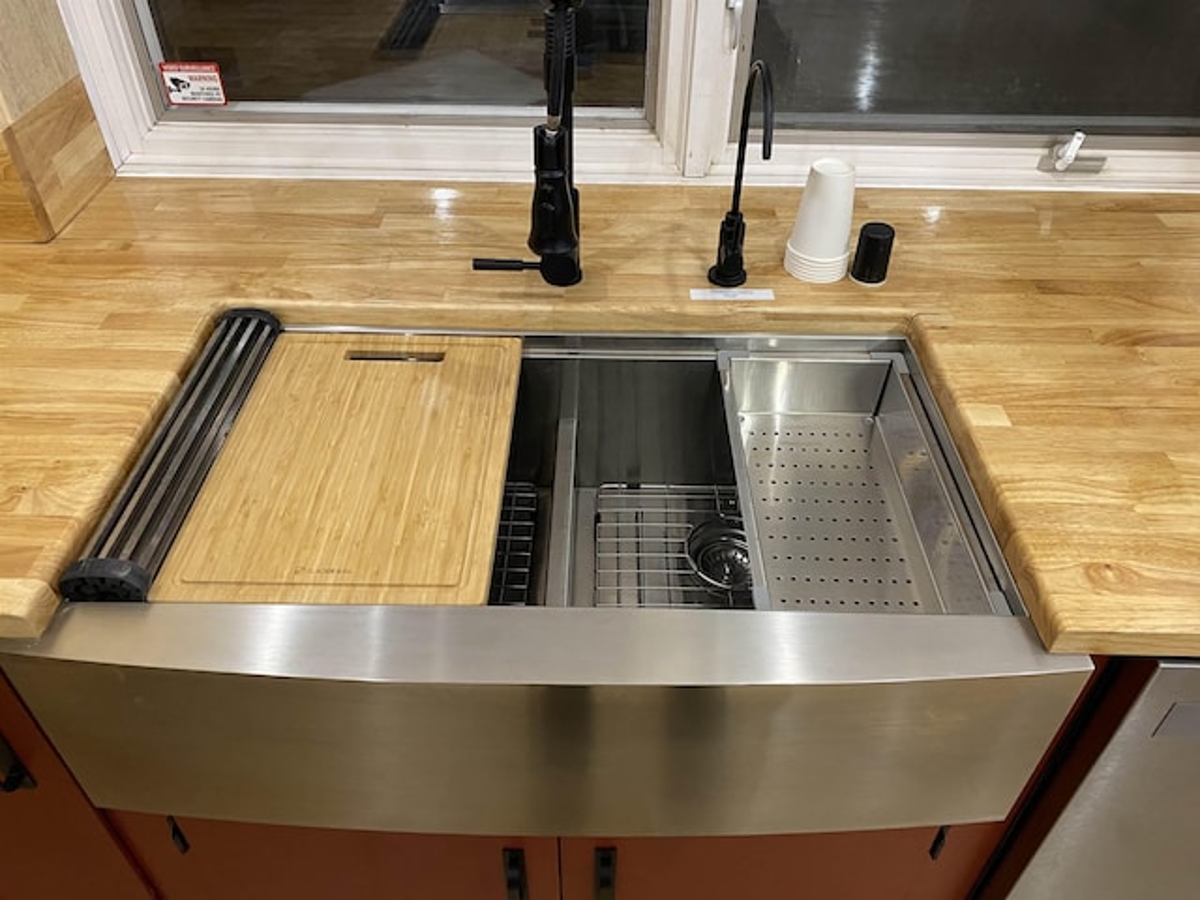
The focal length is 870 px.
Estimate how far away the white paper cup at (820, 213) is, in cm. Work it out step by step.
Opposite edges: (826, 157), (813, 283)
Actual size: about 17.6 cm
Size in the image = sqrt((826 - 813)^2 + (283 - 157)^2) = 127 px
Distance = focal length * actual size / size in the image = 870 * 17.6 / 127 = 120.6 cm
